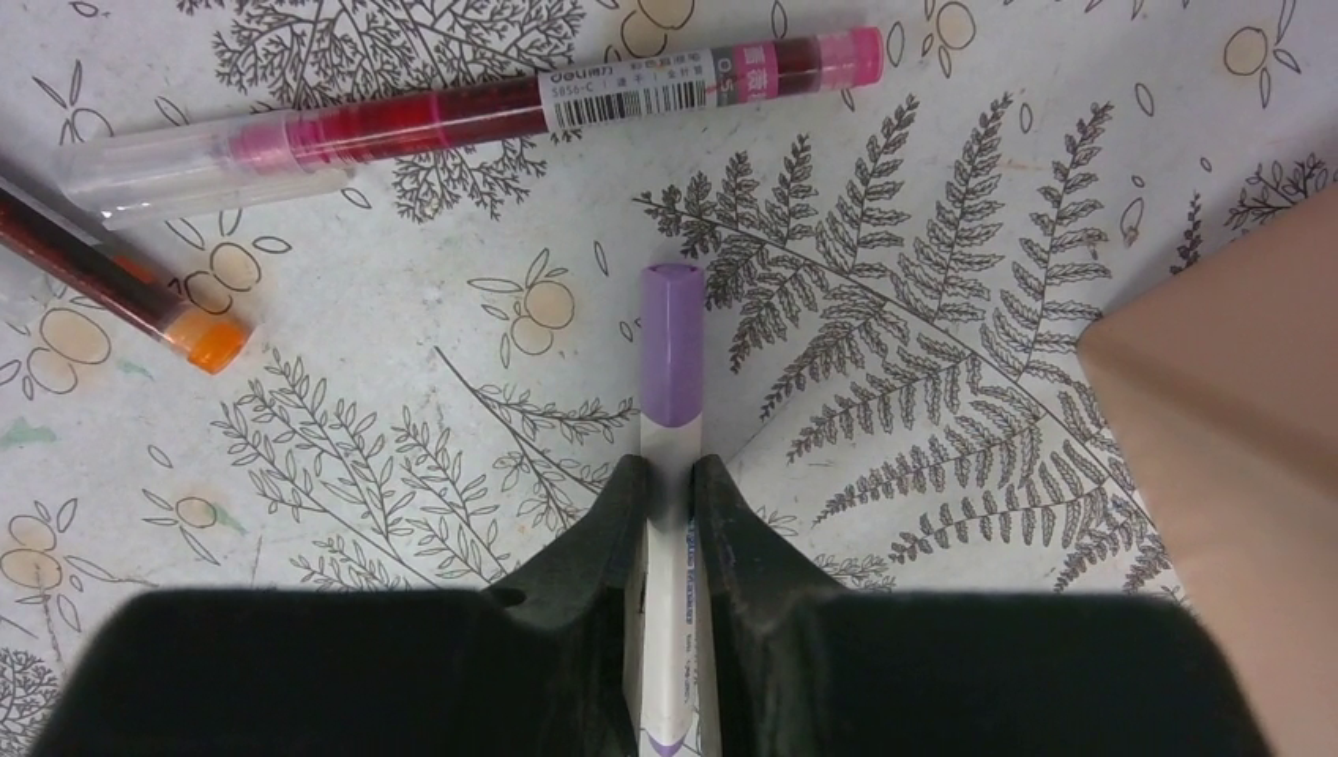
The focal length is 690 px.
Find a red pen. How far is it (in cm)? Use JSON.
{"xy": [475, 109], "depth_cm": 11.5}
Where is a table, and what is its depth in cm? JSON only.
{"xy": [947, 191], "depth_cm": 13.3}
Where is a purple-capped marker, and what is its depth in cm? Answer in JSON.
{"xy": [669, 395], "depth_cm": 13.7}
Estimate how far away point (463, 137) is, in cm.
11.8
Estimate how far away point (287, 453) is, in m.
0.146
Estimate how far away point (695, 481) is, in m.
0.121
